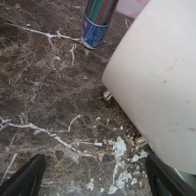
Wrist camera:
the white cabinet at (188,84) to the pencil tube at (94,32) straight line ... 234 mm
Euclidean the point at (187,20)–the point at (52,132) ... 244 mm
front-most of the point at (187,20), the pencil tube at (94,32) ... the point at (187,20)
